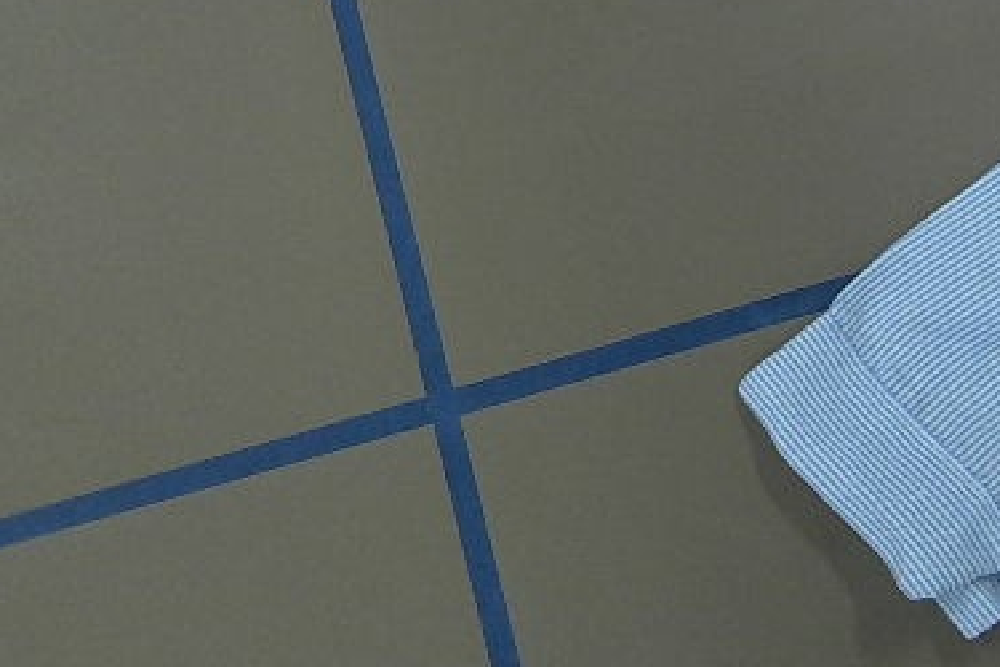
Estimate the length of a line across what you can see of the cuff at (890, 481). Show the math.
Actual size: about 4.3 cm
Opposite edges: (845, 522), (937, 441)
Size in pixels = sqrt((937 - 845)^2 + (522 - 441)^2) = 123 px
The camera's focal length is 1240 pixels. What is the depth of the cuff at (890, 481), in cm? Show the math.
Depth = focal length * actual size / size in pixels = 1240 * 4.3 / 123 = 43.3 cm
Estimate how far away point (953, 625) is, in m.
0.426
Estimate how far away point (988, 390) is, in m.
0.442
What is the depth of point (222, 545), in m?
0.436
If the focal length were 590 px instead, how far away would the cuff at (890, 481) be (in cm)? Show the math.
Depth = focal length * actual size / size in pixels = 590 * 4.3 / 123 = 20.6 cm
